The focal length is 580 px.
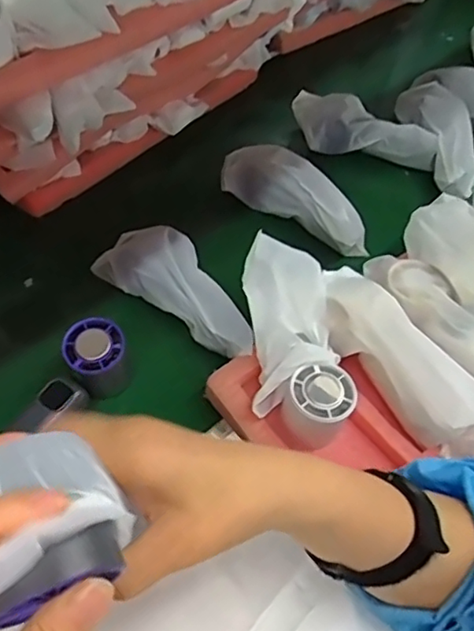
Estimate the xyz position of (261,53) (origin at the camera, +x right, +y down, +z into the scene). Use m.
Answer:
(0.034, -0.381, 0.848)

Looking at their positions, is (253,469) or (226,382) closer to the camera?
(253,469)

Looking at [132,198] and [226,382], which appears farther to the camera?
[132,198]

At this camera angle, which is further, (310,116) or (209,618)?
(310,116)

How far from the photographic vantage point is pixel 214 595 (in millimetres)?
385

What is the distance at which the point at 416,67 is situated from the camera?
3.906 ft

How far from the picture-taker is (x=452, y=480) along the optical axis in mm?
392

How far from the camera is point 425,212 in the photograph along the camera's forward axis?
1.856 ft

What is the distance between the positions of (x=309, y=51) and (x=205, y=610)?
0.88 m

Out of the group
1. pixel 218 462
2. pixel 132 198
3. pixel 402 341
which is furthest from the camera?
pixel 132 198

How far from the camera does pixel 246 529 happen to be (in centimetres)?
27.1

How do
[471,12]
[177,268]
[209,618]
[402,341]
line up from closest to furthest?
[209,618]
[402,341]
[177,268]
[471,12]

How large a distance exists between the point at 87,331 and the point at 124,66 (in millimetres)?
280

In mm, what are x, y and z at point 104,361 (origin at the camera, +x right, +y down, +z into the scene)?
(-112, 39, 483)

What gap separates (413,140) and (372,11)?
36.6 centimetres

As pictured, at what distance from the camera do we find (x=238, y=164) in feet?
2.22

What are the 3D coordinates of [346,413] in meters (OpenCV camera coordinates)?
(0.086, 0.078, 0.469)

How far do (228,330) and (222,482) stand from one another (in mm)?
265

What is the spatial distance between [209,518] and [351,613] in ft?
0.60

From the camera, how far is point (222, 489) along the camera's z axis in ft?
0.89

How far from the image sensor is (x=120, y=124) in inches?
27.66

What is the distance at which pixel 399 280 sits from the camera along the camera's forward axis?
548 millimetres

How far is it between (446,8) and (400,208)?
0.74m
